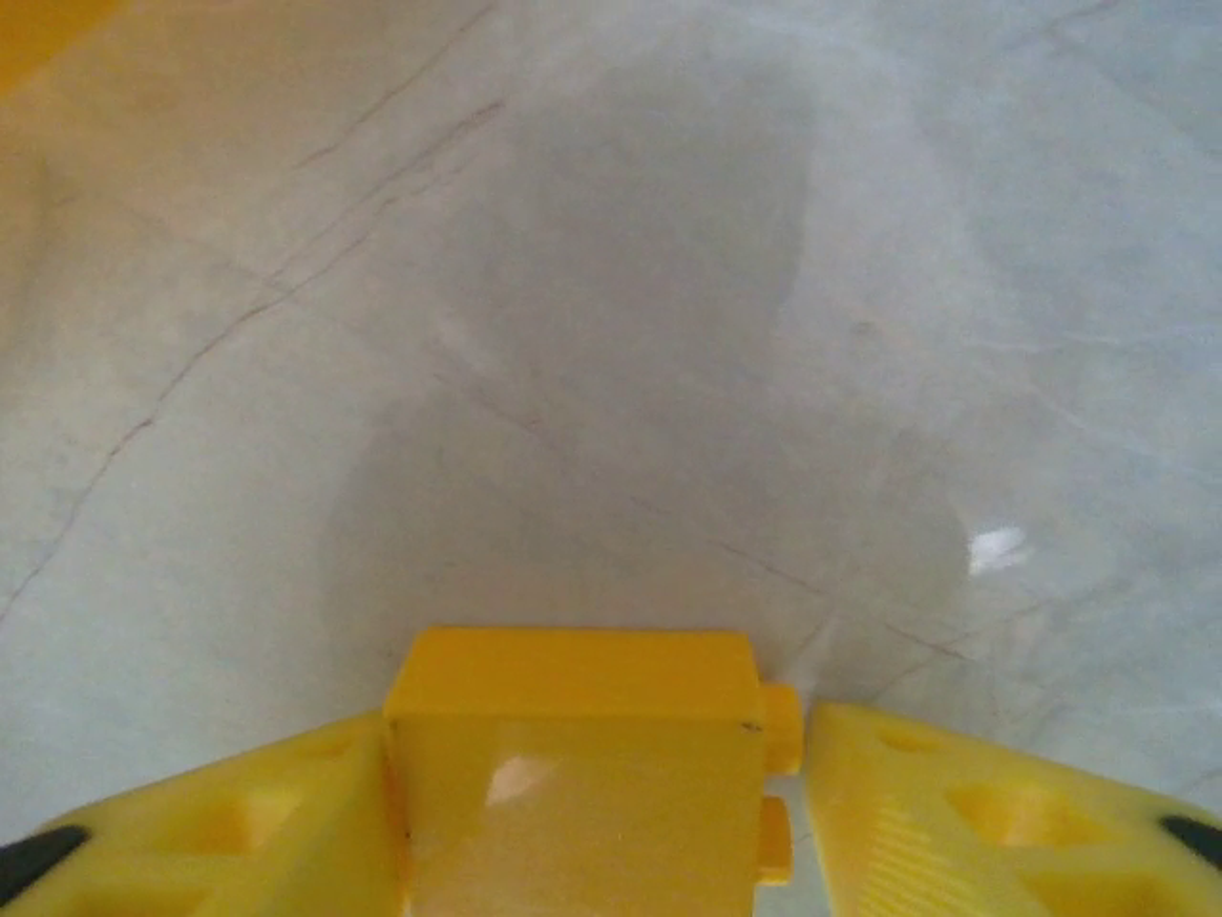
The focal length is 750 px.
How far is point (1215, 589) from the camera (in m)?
0.081
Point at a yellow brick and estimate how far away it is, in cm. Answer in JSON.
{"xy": [573, 767], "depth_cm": 7.6}
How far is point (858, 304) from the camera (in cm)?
7.3
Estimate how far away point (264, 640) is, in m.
0.090
